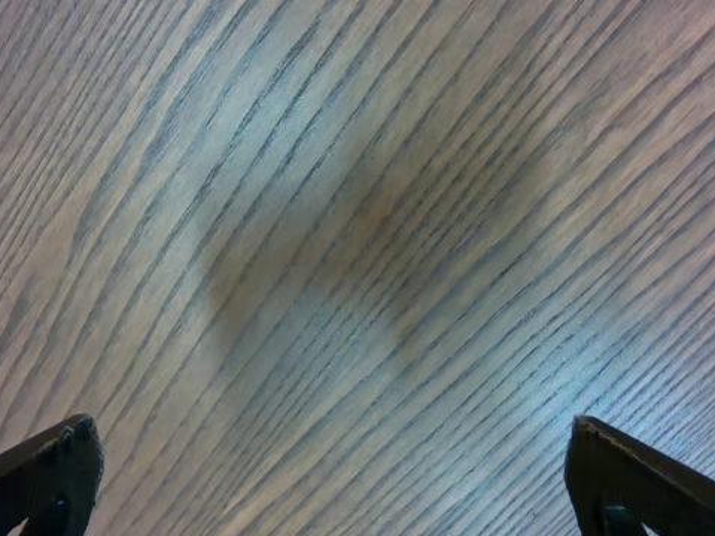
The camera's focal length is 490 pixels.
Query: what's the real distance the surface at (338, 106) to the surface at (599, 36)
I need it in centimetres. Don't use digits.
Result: Eight centimetres
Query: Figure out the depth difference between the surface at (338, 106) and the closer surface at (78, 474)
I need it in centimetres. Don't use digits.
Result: Six centimetres
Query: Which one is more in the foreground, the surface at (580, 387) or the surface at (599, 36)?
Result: The surface at (599, 36)
